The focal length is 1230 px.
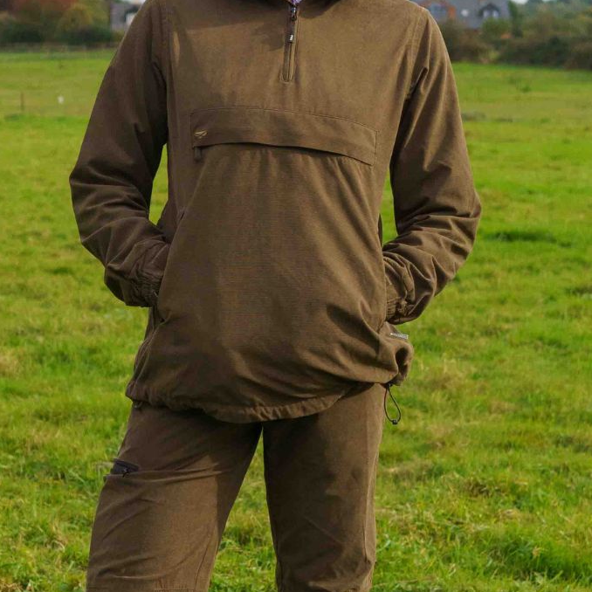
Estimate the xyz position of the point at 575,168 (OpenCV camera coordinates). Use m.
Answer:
(4.69, -2.15, 20.53)

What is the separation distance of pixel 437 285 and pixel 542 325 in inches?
278

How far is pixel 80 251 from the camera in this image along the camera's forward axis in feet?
41.2

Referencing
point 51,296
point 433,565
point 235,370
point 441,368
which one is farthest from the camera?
point 51,296

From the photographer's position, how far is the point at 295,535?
2.83 m

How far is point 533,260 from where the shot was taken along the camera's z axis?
12.6 metres

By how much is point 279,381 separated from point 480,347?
22.0 feet

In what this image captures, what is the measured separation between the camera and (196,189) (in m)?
2.64

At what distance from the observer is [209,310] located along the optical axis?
2.60m

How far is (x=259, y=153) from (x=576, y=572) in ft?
9.83

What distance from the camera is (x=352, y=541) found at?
2818mm

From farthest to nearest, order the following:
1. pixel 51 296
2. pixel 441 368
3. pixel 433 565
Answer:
1. pixel 51 296
2. pixel 441 368
3. pixel 433 565

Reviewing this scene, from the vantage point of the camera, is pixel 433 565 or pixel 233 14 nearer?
pixel 233 14

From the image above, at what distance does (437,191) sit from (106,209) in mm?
807

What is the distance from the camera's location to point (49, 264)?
463 inches

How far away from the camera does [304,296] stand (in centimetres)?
260

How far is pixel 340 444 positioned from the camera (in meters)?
2.76

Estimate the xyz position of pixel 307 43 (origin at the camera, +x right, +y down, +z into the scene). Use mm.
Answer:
(27, -569, 2739)

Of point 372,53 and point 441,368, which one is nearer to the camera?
point 372,53

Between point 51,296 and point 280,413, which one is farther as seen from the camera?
point 51,296

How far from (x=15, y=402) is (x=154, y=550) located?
4.74 m

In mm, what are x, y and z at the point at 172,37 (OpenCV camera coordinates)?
(-283, -592, 2788)

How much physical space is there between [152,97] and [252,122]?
1.25 feet
